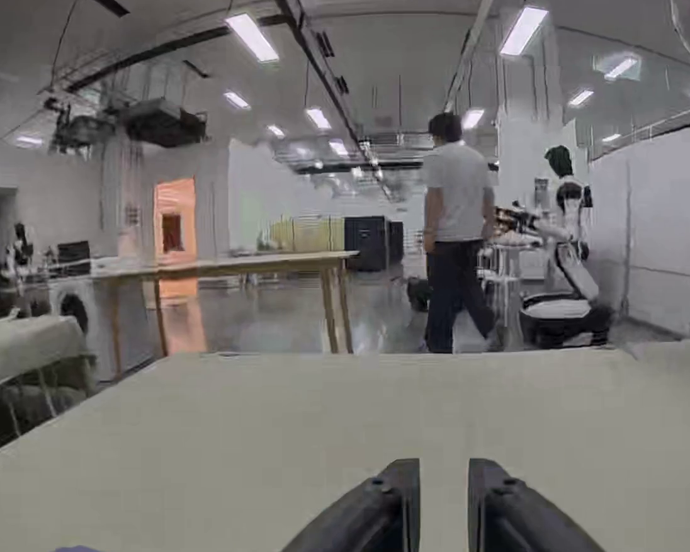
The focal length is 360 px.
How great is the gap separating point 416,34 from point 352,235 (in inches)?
172.10

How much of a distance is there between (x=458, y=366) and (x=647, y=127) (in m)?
8.815

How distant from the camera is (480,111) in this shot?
624.8cm

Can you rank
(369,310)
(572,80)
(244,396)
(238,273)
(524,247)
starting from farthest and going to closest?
(572,80) > (369,310) > (524,247) > (238,273) > (244,396)

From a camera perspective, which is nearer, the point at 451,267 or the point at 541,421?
the point at 541,421

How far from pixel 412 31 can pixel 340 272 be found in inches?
226.78

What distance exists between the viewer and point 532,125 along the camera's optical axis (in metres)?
5.100

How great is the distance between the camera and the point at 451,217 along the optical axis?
211.6cm

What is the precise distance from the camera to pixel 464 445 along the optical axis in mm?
527

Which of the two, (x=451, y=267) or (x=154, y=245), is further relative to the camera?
(x=154, y=245)

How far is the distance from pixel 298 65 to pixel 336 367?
23.891 ft

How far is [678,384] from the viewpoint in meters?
0.559

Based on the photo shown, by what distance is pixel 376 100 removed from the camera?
7.972 meters

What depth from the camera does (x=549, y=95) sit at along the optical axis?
4.925m

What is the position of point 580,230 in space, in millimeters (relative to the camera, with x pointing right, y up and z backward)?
(1673, 372, -2184)

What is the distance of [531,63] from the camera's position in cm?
494.1

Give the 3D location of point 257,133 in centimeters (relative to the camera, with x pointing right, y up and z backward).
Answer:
(-215.6, 328.9, -797.6)

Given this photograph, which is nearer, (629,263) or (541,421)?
(541,421)

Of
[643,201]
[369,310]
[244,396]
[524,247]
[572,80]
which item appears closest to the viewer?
[244,396]

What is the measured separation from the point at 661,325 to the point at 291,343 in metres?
3.290

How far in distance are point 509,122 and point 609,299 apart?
368.7cm

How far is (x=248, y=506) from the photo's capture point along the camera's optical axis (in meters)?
0.430

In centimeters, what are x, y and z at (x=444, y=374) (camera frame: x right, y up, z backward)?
(25.1, -25.6, -87.2)
